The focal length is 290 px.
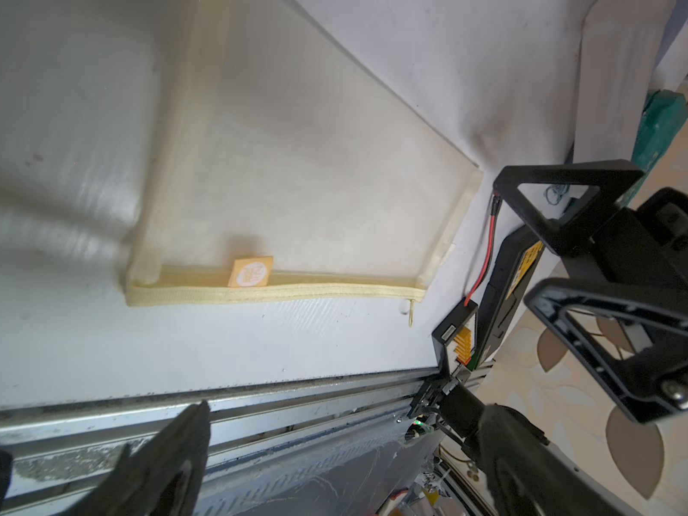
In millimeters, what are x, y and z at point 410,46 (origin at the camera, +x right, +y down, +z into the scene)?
(34, -102, 148)

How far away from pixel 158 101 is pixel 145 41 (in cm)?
1.6

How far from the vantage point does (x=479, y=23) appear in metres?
0.170

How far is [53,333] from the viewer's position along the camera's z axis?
11.1 cm

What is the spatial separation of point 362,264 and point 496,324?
321 mm

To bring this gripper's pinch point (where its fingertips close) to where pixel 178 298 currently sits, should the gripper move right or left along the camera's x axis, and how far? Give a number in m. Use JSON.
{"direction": "left", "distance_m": 0.077}

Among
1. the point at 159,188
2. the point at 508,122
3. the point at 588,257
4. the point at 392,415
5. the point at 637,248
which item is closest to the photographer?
the point at 159,188

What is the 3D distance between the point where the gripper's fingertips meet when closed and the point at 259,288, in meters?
0.087

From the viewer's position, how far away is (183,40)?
0.095 metres

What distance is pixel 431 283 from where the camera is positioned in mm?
291

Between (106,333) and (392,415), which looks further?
(392,415)

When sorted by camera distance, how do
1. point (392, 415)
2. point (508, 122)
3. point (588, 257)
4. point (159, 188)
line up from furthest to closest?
point (392, 415)
point (508, 122)
point (588, 257)
point (159, 188)

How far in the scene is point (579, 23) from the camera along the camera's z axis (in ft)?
0.803

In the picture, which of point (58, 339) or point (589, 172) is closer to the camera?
point (58, 339)

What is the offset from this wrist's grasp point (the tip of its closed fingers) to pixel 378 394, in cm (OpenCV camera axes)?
(4.0, 9.9, 24.0)

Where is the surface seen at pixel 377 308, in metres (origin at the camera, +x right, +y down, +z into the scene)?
(0.029, 0.041, 0.249)

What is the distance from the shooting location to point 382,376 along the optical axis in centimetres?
32.1

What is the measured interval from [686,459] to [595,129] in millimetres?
613

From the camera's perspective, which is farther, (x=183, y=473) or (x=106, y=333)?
(x=106, y=333)

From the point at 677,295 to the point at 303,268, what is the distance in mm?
171

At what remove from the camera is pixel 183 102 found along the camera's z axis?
102 mm

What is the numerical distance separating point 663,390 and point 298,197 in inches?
7.34

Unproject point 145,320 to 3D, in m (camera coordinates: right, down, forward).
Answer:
(-0.090, 0.027, 0.131)

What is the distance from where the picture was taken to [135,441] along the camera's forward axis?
0.156m

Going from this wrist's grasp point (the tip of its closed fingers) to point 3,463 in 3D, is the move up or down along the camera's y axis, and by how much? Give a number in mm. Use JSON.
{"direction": "down", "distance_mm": 26}

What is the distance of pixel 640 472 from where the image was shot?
54.8cm

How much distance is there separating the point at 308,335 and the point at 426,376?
11.24 inches
